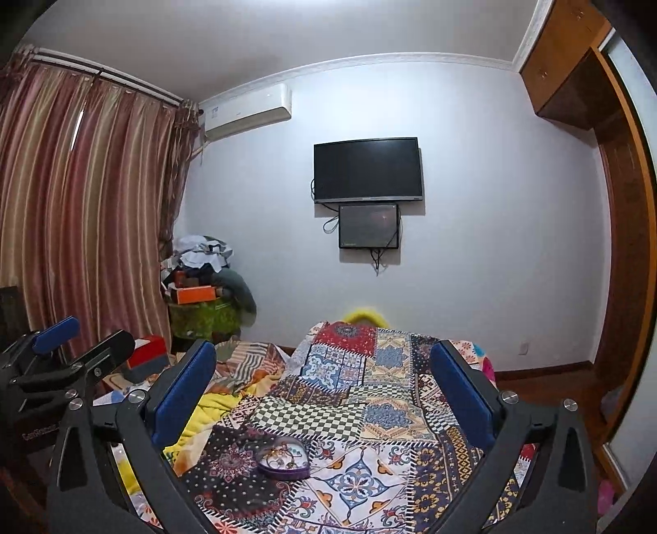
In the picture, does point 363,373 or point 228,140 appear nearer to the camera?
point 363,373

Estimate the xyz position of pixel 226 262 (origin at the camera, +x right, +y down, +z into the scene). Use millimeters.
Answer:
(-740, -71, 1915)

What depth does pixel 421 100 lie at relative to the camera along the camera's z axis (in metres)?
1.436

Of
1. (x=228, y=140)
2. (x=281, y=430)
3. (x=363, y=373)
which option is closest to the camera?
(x=281, y=430)

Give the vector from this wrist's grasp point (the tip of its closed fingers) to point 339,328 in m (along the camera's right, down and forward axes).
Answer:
(0.082, 0.203, 0.925)

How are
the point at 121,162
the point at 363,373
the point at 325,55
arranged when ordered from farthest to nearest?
the point at 325,55 → the point at 121,162 → the point at 363,373

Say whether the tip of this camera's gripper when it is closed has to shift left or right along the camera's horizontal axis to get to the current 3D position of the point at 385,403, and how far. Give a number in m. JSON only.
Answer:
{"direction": "right", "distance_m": 0.173}

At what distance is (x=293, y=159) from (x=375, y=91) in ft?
2.768

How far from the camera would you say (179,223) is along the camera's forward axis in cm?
212.8

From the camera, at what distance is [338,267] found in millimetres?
1763

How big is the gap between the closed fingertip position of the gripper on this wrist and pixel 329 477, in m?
0.406

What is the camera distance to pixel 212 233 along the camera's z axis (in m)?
2.068

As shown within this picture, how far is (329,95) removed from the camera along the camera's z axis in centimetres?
164.6

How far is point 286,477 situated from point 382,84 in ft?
7.236

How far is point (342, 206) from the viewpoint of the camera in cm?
164.4

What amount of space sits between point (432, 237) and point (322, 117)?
1.197m

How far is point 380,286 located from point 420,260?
0.320 metres

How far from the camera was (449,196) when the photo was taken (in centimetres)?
146.7

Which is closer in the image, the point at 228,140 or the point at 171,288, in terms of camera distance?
the point at 171,288

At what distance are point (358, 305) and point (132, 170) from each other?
2056 mm

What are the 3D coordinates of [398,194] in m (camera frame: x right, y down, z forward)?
(0.503, -0.493, 1.518)

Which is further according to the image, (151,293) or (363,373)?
(151,293)

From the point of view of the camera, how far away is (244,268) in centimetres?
199.4

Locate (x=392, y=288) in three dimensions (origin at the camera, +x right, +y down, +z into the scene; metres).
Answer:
(0.485, 0.116, 1.659)

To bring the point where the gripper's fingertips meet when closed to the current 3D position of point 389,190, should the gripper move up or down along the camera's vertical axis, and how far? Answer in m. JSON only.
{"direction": "up", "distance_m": 0.556}

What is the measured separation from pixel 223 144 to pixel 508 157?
2340 mm

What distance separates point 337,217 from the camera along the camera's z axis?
1724 mm
